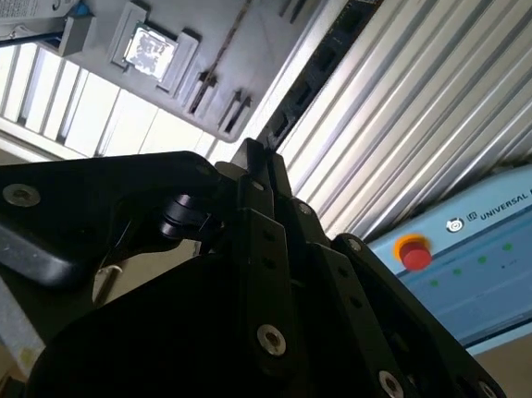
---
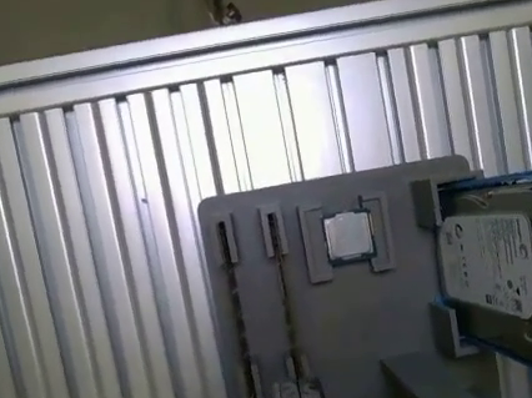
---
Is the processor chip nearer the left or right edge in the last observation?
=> right
